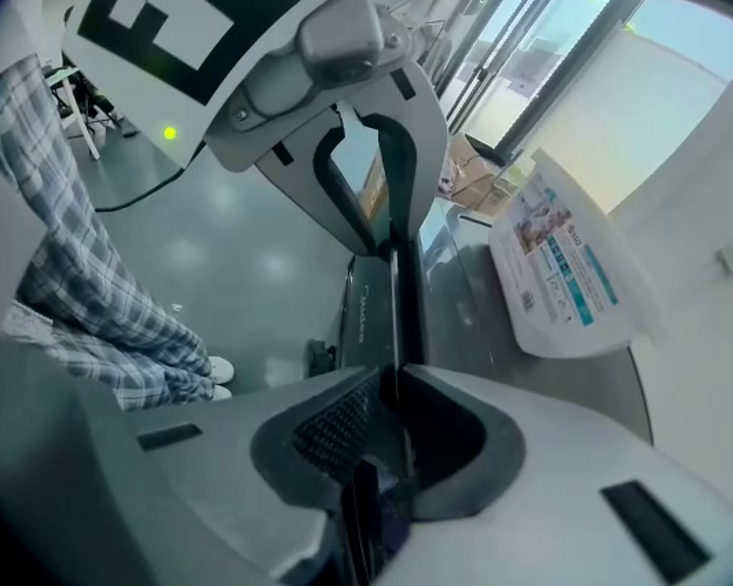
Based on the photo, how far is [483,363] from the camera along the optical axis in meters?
0.131

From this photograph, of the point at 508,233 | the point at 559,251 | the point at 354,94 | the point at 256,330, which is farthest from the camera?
the point at 256,330

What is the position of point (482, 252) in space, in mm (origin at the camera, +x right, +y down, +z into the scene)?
(105, -36, 169)

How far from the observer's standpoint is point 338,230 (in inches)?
5.23

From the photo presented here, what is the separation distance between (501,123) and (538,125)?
0.415 m

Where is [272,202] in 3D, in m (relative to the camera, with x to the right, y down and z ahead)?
(-0.666, -0.609, 1.319)

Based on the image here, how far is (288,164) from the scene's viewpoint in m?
0.095

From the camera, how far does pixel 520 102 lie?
36.05 inches

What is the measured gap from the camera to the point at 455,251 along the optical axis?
6.29 inches

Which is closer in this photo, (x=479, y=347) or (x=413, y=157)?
(x=413, y=157)

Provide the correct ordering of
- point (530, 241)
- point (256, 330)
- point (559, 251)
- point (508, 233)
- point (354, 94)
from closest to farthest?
1. point (354, 94)
2. point (559, 251)
3. point (530, 241)
4. point (508, 233)
5. point (256, 330)

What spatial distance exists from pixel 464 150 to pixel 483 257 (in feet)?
4.000

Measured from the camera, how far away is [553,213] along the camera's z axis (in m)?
0.102

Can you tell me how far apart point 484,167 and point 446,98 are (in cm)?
200.2

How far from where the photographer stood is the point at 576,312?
0.083 m

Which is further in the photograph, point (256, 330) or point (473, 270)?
point (256, 330)

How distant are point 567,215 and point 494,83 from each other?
2.341m

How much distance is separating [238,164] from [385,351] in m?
0.140

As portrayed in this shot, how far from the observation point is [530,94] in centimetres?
81.7

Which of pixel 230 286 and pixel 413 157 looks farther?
pixel 230 286

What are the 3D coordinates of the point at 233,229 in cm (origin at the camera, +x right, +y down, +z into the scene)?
(-84.1, -37.4, 116.0)

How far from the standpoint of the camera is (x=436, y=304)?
0.138 metres
